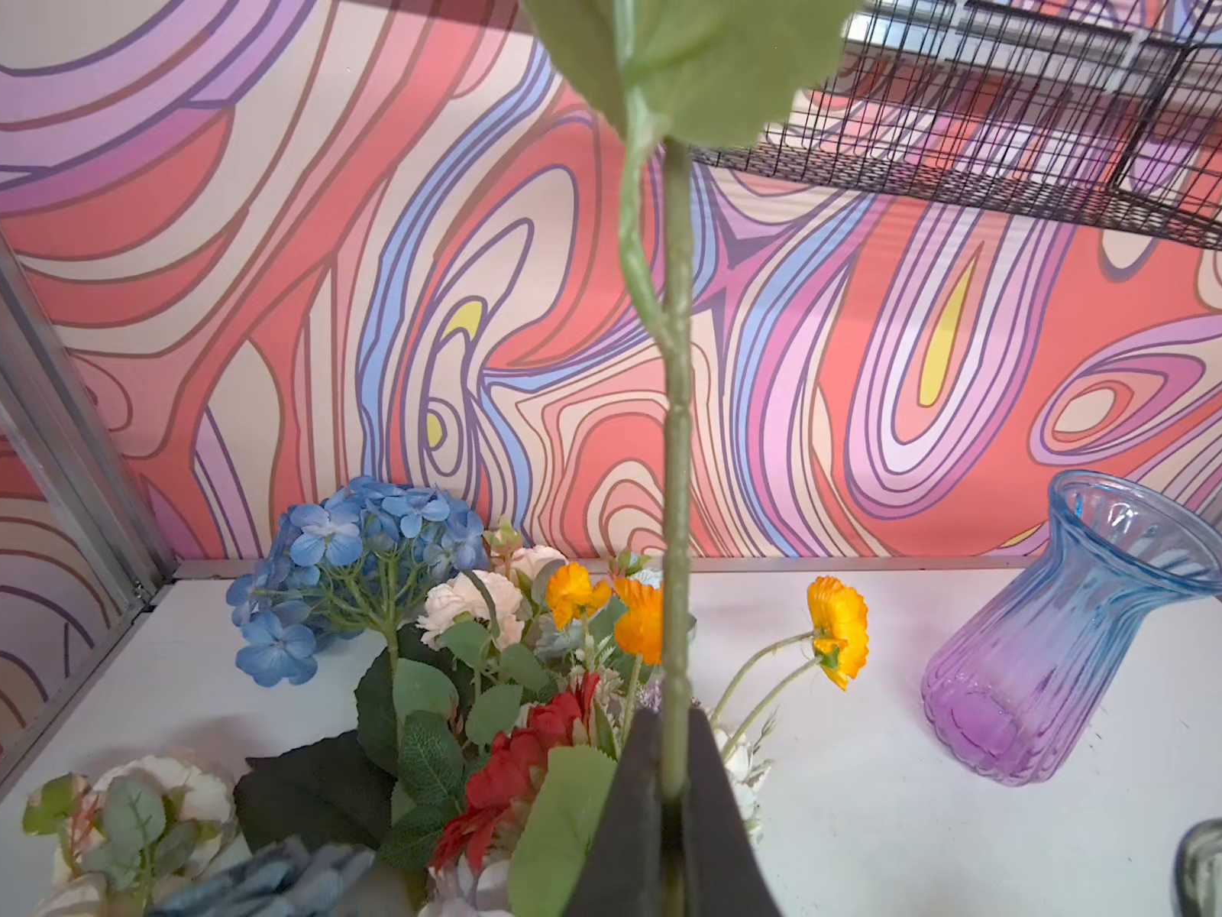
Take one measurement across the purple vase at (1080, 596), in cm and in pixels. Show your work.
True size ~ 23.2 cm
Edges: (941, 741), (1174, 501)
Size in the image = sqrt((1174 - 941)**2 + (741 - 501)**2) = 334 px
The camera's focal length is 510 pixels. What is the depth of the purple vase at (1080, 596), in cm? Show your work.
Distance from the camera = focal length * true size / size in the image = 510 * 23.2 / 334 = 35.4 cm
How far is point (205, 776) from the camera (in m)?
0.303
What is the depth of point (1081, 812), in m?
0.394
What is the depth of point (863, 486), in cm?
57.2
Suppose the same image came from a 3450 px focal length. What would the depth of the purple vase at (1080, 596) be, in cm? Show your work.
Distance from the camera = focal length * true size / size in the image = 3450 * 23.2 / 334 = 239.6 cm
